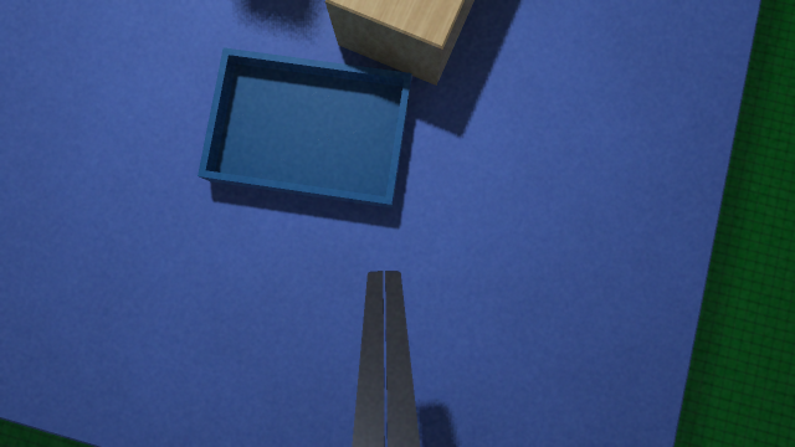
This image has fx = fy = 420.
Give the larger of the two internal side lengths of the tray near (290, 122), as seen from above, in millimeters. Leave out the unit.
86
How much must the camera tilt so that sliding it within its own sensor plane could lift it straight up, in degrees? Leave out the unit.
84
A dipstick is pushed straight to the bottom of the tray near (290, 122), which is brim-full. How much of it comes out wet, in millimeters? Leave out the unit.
10
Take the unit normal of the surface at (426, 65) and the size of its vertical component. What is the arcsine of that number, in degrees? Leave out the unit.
0
